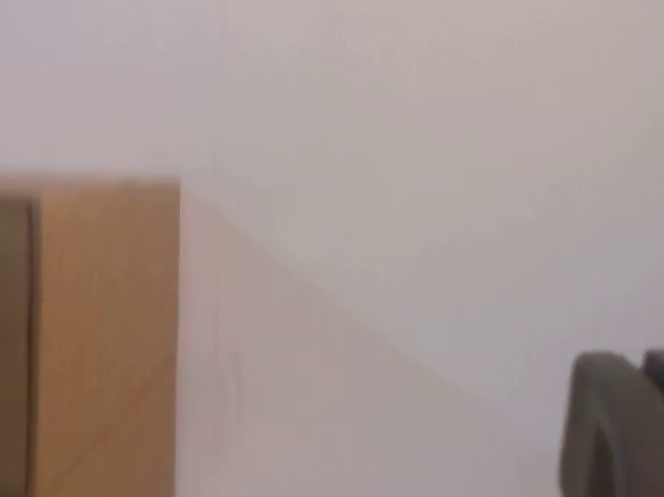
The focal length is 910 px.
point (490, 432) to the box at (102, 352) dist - 39 centimeters
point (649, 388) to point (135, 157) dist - 70 centimeters
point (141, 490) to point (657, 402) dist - 62 centimeters
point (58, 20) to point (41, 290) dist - 39 centimeters
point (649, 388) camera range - 10 centimeters
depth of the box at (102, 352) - 53 centimeters
